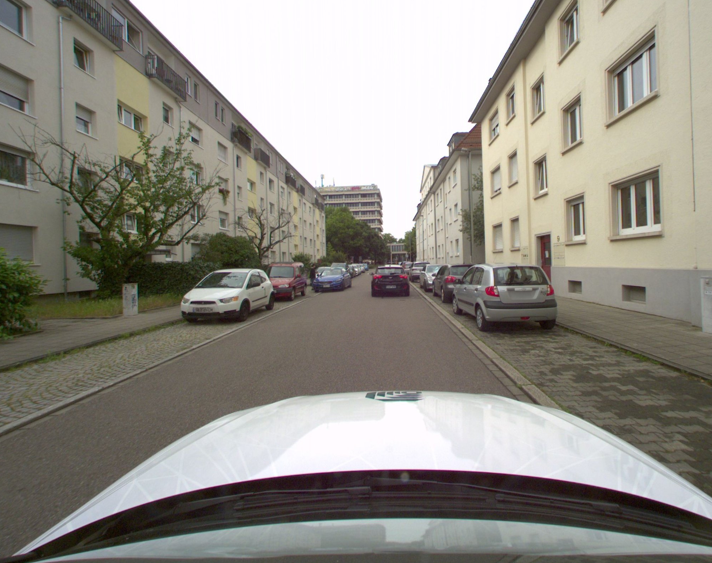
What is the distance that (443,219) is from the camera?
35.8 meters

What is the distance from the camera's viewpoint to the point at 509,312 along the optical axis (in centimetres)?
688

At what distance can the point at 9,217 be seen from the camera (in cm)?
1323

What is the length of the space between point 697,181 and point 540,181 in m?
8.06

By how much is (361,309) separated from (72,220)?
13137mm

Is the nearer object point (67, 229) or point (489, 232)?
point (67, 229)

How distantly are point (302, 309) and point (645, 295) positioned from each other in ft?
33.2

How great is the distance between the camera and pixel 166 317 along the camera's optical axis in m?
11.2

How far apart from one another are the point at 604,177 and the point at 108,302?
15430 millimetres

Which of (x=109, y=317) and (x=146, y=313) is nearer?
(x=109, y=317)

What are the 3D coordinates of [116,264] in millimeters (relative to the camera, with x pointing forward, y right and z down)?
(14284, -9155, -681)

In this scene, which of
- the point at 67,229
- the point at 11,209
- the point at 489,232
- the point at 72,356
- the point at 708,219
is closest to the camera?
the point at 708,219

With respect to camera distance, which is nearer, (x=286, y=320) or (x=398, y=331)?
(x=398, y=331)

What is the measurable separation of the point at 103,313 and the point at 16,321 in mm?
2423

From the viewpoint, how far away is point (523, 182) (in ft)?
46.9

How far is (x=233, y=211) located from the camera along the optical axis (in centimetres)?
3058

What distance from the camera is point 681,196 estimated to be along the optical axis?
637 centimetres

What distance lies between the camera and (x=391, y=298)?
14981mm

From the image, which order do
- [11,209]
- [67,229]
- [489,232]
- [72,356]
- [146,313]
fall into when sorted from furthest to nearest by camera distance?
[489,232]
[67,229]
[11,209]
[146,313]
[72,356]

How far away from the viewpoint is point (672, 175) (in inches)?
257

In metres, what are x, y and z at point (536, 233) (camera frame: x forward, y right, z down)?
(13.61, 7.57, -1.97)

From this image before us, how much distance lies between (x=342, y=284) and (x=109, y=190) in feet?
38.6

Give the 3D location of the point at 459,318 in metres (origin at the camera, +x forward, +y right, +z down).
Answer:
(8.98, 2.80, 0.97)
